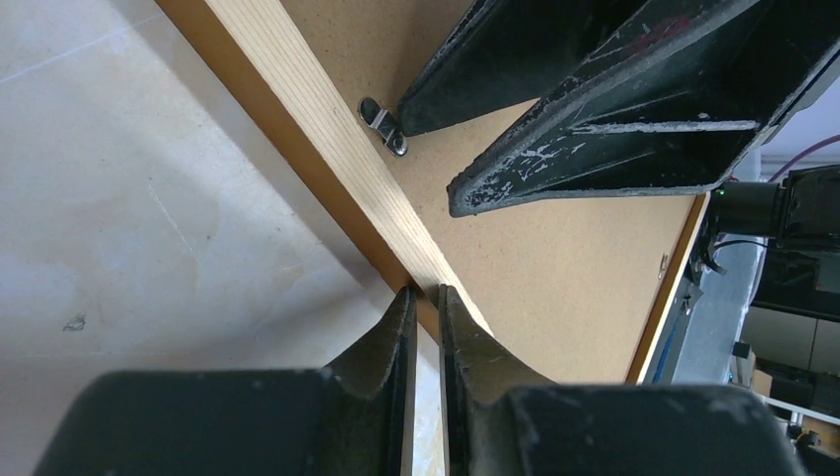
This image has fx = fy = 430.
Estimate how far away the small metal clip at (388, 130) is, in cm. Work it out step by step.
True size ≈ 2.2 cm
Edge pixels: (362, 100), (406, 150)
Apparent size = √((406 - 362)² + (150 - 100)²) = 67 px
Depth = focal length · true size / apparent size = 430 · 2.2 / 67 = 14.1 cm
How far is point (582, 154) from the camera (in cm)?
11.5
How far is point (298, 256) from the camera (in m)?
0.13
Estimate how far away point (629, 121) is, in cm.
10.5
